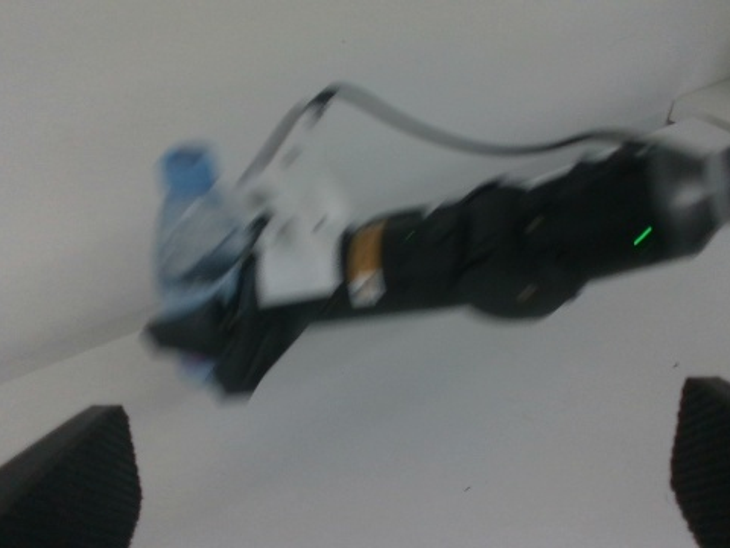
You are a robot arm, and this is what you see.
From the lens, the spot at (180, 215) is about 39.9 centimeters away.
From the lens, the spot at (142, 23) is about 56.3 centimeters away.
From the lens, the spot at (269, 178) is about 38.7 centimeters away.
From the lens, the spot at (93, 378) is about 59.3 centimeters away.
From the lens, the spot at (20, 268) is about 61.2 centimeters away.
From the lens, the spot at (560, 26) is about 81.3 centimeters away.
